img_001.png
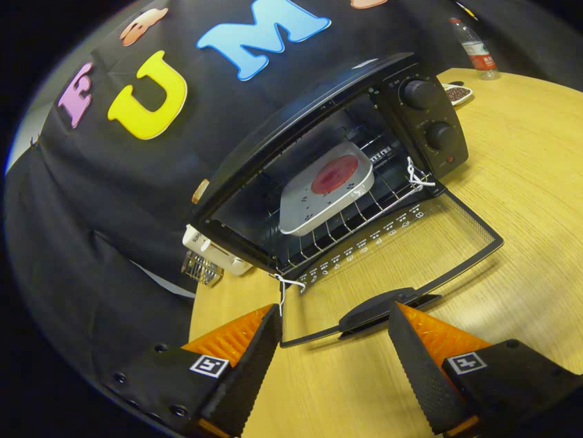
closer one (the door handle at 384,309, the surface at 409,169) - the door handle at 384,309
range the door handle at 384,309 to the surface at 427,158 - 7.4 inches
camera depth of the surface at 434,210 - 8.8 inches
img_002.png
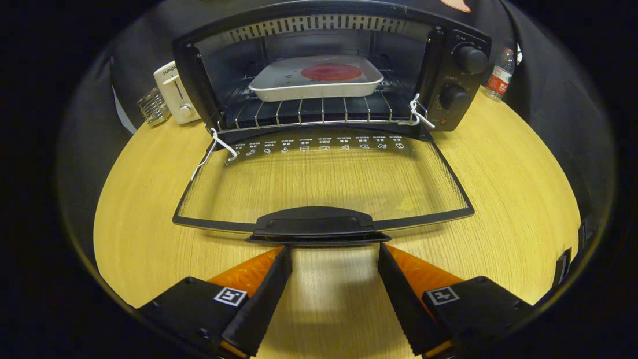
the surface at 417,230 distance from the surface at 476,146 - 7.6 inches
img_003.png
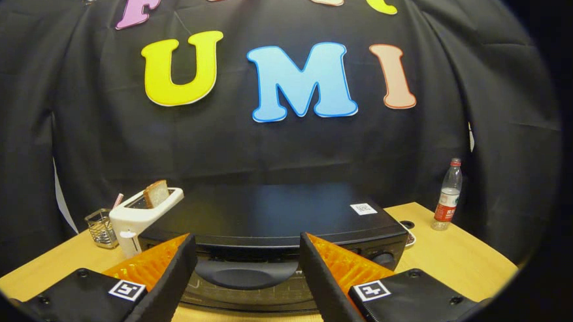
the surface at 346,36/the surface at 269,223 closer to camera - the surface at 269,223
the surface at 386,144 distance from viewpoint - 27.4 inches
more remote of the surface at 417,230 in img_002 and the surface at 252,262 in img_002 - the surface at 417,230 in img_002
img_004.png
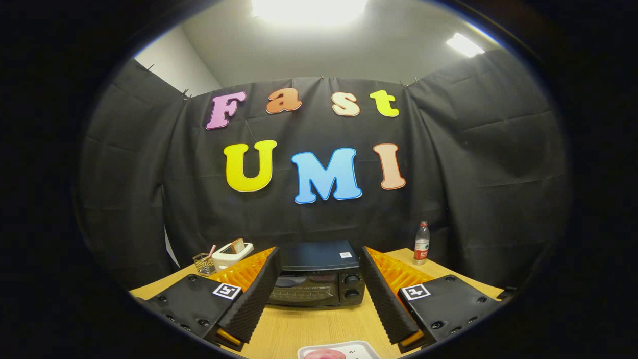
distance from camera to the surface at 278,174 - 32.7 inches
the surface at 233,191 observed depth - 31.2 inches
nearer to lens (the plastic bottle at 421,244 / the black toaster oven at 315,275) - the black toaster oven
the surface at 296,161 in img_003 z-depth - 26.0 inches
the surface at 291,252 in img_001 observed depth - 11.5 inches
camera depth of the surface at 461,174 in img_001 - 8.8 inches
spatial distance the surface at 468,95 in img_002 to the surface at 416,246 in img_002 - 7.6 inches
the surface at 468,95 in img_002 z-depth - 5.3 inches
